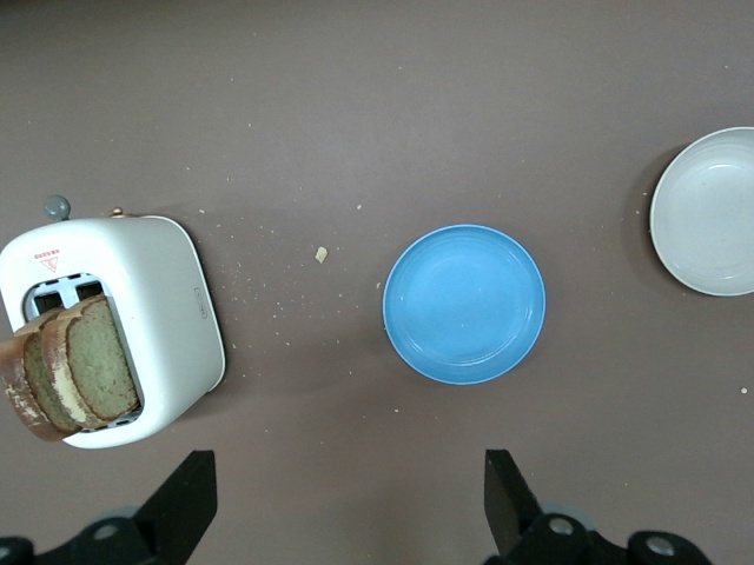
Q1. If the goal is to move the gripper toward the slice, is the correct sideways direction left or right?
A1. Left

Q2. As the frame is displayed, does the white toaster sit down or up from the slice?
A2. Up

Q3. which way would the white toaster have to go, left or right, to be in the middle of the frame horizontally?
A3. Right

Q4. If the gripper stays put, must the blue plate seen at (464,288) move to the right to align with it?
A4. No

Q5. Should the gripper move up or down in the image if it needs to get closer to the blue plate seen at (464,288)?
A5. Up

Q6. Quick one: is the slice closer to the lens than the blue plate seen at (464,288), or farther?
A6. Closer

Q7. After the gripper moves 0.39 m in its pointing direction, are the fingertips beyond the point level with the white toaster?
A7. Yes

